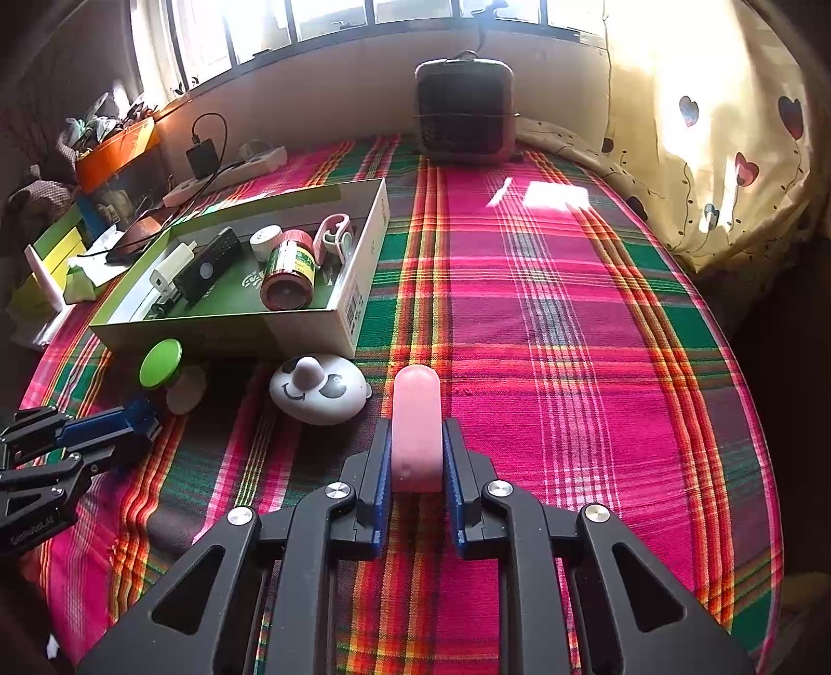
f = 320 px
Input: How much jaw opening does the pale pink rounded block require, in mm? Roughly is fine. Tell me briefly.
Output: The pale pink rounded block: about 17 millimetres.
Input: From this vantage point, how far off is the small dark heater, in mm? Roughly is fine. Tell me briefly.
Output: Roughly 274 millimetres.
